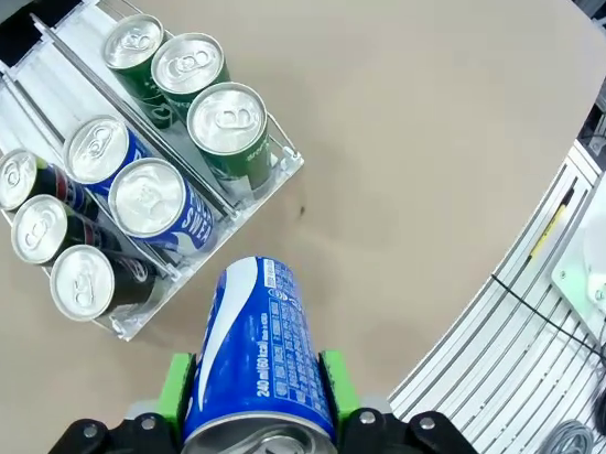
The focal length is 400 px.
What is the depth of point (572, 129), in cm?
37.3
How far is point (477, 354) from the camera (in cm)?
47.9
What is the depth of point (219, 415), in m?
0.101
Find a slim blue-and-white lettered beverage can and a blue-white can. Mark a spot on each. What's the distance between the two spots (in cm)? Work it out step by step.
Slim blue-and-white lettered beverage can: pixel (259, 434), depth ≈ 10.0 cm
Blue-white can: pixel (101, 146), depth ≈ 24.9 cm
Gap in the image plane ≈ 16.1 cm
Depth gap = 24.9 - 10.0 = 14.9 cm
Straight-line distance = √(gap in the image plane² + depth gap²) = √(16.1² + 14.9²) = 21.9 cm
